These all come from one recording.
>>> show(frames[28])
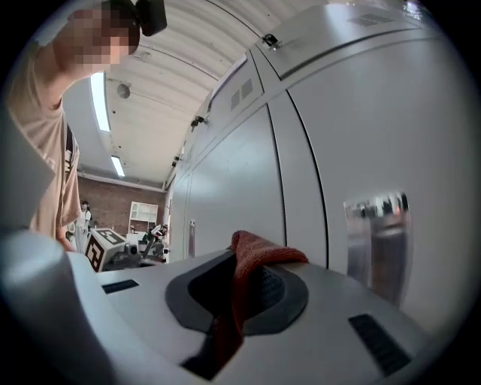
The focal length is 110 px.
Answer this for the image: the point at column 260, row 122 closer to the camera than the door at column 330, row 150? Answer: no
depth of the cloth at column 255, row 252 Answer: 8.5 centimetres
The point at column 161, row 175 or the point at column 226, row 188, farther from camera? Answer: the point at column 161, row 175
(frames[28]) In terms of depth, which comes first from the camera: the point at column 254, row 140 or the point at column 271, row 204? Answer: the point at column 271, row 204
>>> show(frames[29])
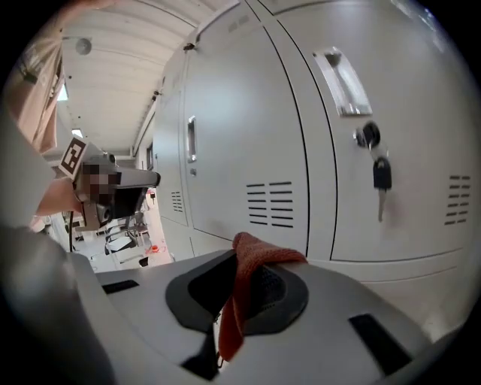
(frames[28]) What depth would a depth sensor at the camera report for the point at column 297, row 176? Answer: 8.8 centimetres
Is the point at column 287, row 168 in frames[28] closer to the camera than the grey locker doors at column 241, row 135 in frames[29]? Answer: yes
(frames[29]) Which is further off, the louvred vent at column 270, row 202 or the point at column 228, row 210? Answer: the point at column 228, row 210
